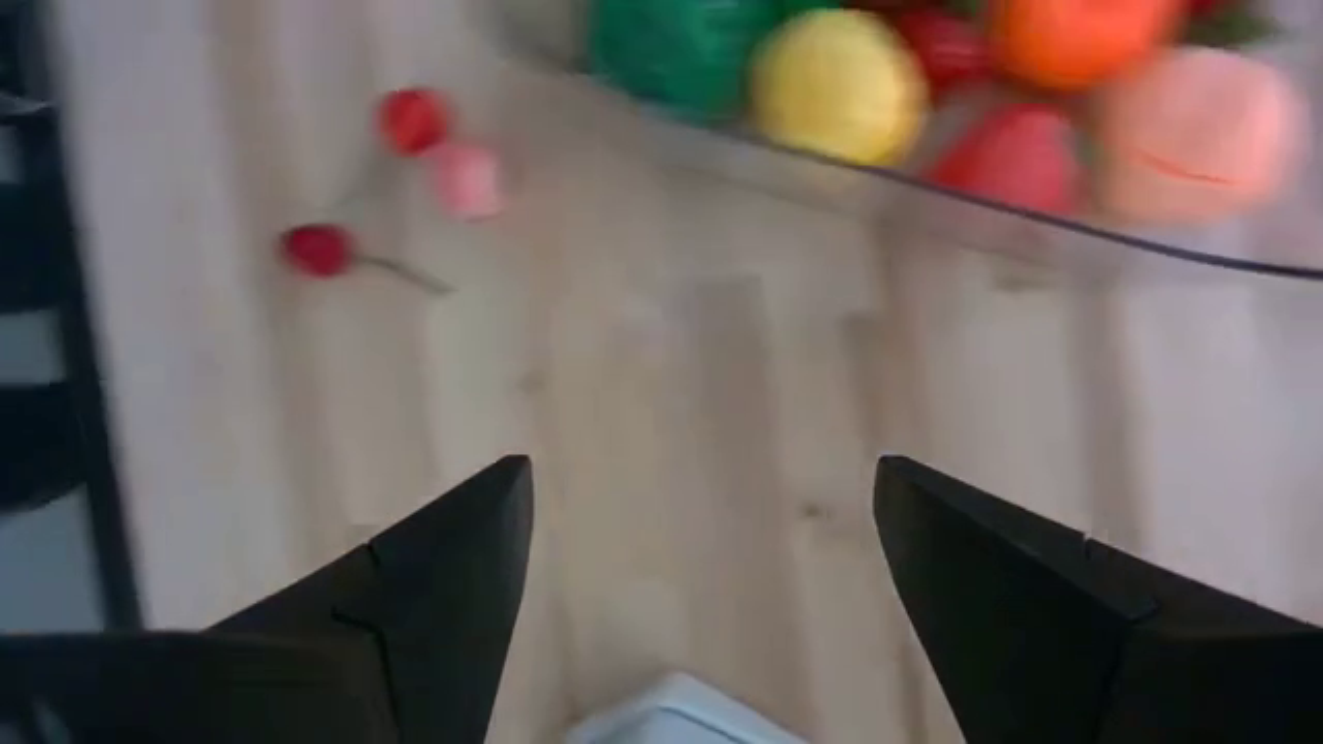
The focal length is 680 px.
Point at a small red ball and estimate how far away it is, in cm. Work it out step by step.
Location: (410, 114)
Opposite edges: (379, 122), (449, 122)
Size in pixels = 449 − 379 = 70 px
Actual size ≈ 2.5 cm
Depth = focal length × actual size ÷ size in pixels = 680 × 2.5 ÷ 70 = 24.3 cm
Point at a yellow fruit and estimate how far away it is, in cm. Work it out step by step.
Location: (838, 81)
Opposite edges: (753, 87), (922, 87)
Size in pixels = 922 − 753 = 169 px
Actual size ≈ 5.3 cm
Depth = focal length × actual size ÷ size in pixels = 680 × 5.3 ÷ 169 = 21.3 cm
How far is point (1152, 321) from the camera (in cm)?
24.6
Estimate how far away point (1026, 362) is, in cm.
25.0
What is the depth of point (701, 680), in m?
0.265
